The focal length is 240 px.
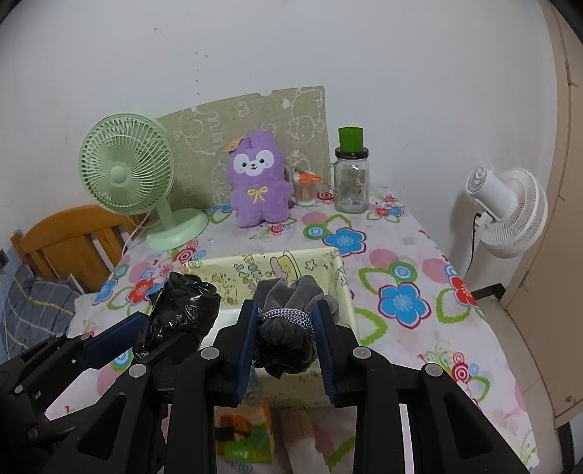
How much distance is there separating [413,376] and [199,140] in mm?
634

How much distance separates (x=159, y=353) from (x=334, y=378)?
0.085 meters

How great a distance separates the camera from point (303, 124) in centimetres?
55.1

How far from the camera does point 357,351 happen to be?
7.7cm

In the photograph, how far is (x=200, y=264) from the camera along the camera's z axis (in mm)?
283

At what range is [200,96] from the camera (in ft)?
1.599

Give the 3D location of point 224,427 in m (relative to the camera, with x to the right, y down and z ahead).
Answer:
(-0.060, 0.171, 0.160)

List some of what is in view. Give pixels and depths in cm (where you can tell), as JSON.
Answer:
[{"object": "white fan", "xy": [509, 210]}, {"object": "black bag", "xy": [185, 314], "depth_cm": 11.8}, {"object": "green desk fan", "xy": [130, 178], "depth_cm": 36.2}, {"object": "wooden chair", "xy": [67, 236]}, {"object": "floral tablecloth", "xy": [396, 303], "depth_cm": 31.2}, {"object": "purple plush toy", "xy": [256, 178], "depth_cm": 50.2}]

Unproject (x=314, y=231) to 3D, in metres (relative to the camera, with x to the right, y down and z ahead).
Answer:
(0.047, -0.011, 0.488)

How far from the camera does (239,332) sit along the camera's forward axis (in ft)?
0.299

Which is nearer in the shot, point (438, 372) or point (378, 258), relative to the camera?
point (438, 372)

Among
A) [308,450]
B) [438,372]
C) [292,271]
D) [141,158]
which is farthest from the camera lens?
[141,158]

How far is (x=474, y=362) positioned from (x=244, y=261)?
0.326 metres

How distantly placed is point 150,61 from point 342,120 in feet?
1.725

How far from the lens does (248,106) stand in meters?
0.517

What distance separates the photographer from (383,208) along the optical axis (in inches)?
21.07

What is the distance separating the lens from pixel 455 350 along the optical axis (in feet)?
0.755

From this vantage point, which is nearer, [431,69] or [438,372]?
[438,372]
